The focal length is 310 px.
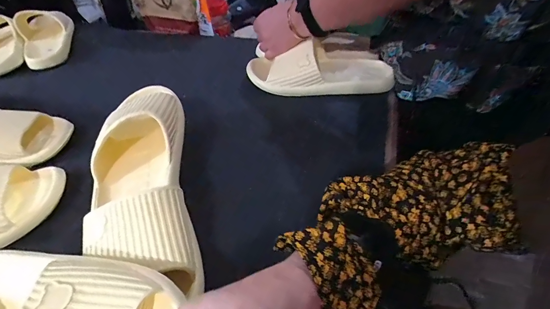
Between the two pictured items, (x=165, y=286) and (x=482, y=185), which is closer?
(x=165, y=286)

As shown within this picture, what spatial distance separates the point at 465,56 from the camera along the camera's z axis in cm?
41.1

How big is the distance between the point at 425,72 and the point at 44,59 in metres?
0.775

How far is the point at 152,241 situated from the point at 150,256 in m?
0.014

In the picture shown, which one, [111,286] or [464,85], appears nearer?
[111,286]

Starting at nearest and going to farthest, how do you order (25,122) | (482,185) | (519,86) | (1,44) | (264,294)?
(264,294) < (482,185) < (519,86) < (25,122) < (1,44)

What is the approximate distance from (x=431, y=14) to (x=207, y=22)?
21.29 inches

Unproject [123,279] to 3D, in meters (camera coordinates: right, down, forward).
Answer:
(-0.114, 0.095, 0.233)

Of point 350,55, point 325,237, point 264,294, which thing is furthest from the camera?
point 350,55

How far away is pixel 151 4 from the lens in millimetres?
825

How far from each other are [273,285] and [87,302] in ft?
0.442

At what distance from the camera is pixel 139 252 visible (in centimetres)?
27.4

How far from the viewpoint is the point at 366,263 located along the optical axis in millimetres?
236

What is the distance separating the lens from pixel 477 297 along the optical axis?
317 mm

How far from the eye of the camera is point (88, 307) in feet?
0.707

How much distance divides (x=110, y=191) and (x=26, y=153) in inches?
7.73

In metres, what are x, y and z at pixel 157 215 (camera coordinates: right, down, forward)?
(-0.111, 0.057, 0.290)

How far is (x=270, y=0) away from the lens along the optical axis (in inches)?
39.81

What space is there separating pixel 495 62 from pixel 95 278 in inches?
19.32

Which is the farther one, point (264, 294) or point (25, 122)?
point (25, 122)

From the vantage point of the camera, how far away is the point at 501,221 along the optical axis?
251mm

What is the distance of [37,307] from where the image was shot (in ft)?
0.689

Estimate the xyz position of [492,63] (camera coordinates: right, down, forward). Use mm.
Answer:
(278, -116, 394)
